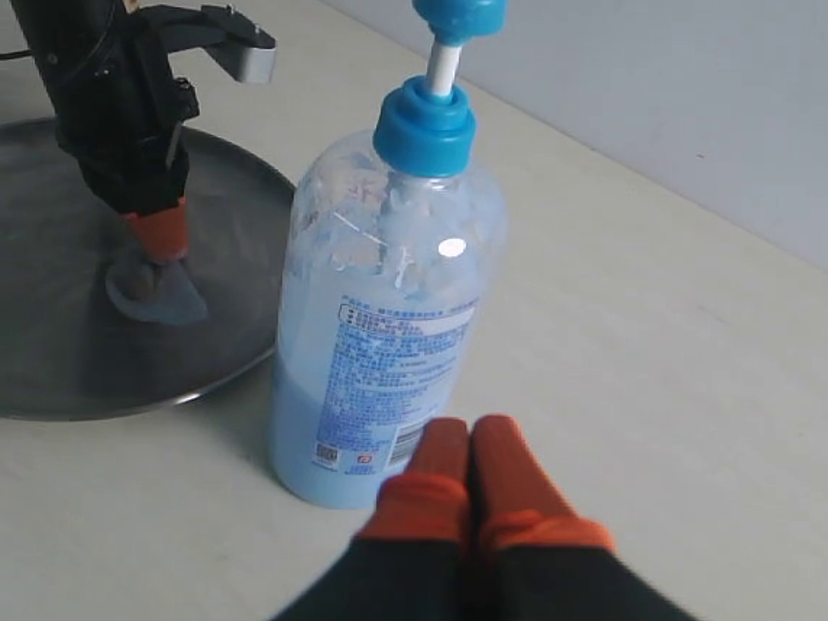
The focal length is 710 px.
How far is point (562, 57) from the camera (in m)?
0.649
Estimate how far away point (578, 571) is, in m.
0.074
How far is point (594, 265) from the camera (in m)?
0.552
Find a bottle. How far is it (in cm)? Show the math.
Location: (397, 225)
Edge pixels: (296, 196), (494, 265)
Span in the image = sqrt((494 - 296)**2 + (265 - 196)**2) = 210 px
True span ~ 8.0 cm
Depth = focal length * true span / span in the image = 710 * 8.0 / 210 = 27.0 cm
